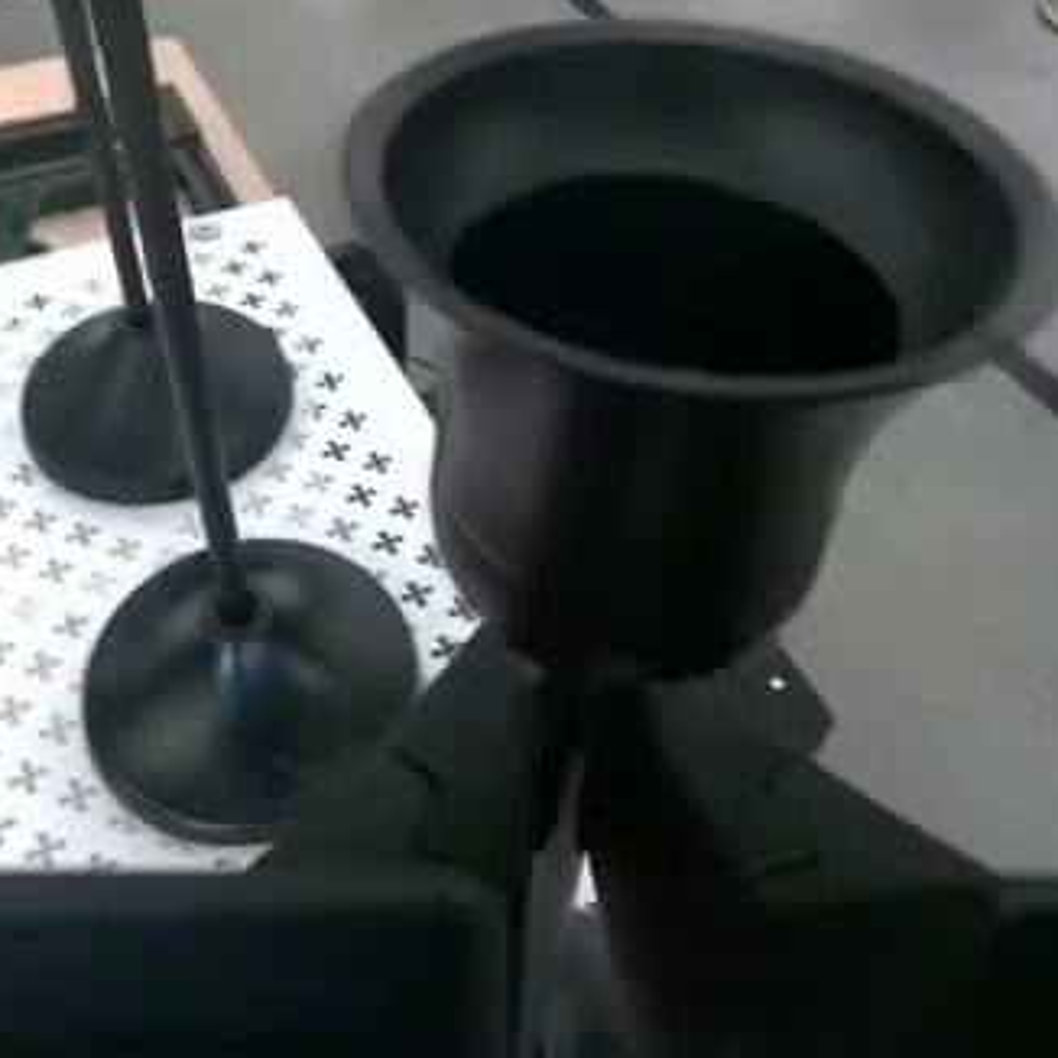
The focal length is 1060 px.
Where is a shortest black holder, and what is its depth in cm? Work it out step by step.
Pixel: (228, 712)
Opposite edges: (113, 790), (366, 572)
Span in the image = sqrt((366 - 113)^2 + (790 - 572)^2) = 334 px
True span ≈ 6.4 cm
Distance from the camera = focal length * true span / span in the image = 1060 * 6.4 / 334 = 20.3 cm
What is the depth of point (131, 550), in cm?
23.9
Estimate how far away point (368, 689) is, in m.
0.203
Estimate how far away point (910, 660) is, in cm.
130.9
